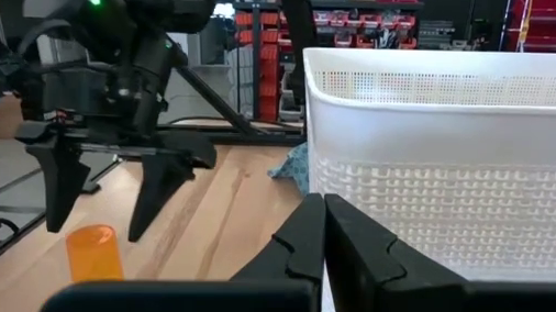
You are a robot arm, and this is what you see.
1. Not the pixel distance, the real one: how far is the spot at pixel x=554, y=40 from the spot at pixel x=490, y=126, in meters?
4.51 metres.
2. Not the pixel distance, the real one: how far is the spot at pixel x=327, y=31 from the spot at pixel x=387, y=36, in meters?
0.37 metres.
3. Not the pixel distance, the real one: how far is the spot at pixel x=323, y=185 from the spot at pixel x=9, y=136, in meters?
4.10 metres.
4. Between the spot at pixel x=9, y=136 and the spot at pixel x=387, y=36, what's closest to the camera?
The spot at pixel x=387, y=36.
